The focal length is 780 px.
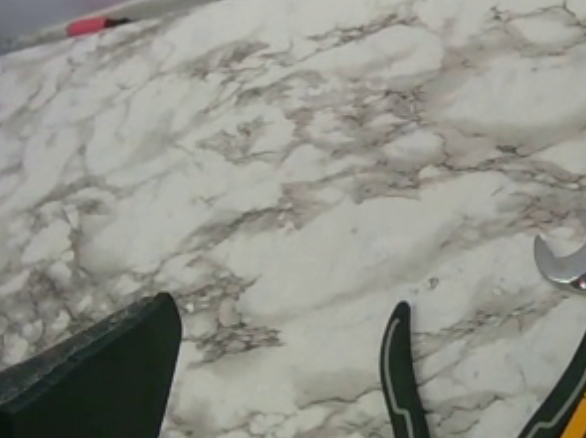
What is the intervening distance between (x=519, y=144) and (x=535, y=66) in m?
0.06

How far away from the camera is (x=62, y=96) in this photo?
32.28 inches

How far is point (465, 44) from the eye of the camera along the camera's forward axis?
1.704 ft

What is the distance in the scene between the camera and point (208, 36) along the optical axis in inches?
28.38

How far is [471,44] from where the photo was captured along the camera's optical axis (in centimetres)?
51.6

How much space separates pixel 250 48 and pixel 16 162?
276mm

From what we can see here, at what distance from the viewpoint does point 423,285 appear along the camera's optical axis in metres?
0.44

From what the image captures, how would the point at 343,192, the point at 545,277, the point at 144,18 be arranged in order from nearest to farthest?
1. the point at 545,277
2. the point at 343,192
3. the point at 144,18

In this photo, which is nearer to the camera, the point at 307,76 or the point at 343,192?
the point at 343,192

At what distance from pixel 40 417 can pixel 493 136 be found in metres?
0.40

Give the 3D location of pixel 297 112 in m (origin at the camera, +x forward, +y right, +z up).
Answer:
(0.588, 0.005, 0.079)

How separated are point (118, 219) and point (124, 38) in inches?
9.44

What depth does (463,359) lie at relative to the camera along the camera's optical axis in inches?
15.78

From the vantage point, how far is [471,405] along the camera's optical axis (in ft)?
1.26

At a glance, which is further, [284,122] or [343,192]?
[284,122]

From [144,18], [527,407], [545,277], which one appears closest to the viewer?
[527,407]

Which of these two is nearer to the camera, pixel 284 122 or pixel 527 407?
pixel 527 407

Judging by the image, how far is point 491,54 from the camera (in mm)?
500

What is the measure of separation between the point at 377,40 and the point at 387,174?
12.9cm

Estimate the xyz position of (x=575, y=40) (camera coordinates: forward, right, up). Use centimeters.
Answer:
(46.3, 17.4, 11.1)

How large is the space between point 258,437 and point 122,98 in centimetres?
39.8

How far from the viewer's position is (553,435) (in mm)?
341

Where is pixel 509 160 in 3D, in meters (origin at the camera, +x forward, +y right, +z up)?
(0.448, 0.127, 0.035)
